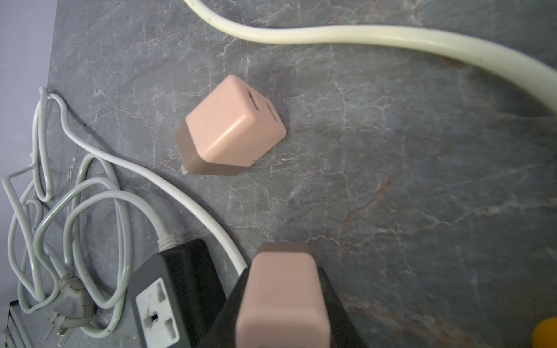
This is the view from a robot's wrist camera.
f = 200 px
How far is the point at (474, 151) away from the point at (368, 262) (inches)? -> Roughly 2.4 in.
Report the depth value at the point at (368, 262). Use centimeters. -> That's 9.4 cm.
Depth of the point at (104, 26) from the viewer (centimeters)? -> Somewhere near 24.4 cm.
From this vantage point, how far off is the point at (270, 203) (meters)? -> The camera is 0.120 m from the point at (270, 203).
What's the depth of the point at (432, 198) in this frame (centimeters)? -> Roughly 8.3 cm.
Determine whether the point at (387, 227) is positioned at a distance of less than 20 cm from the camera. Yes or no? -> Yes.
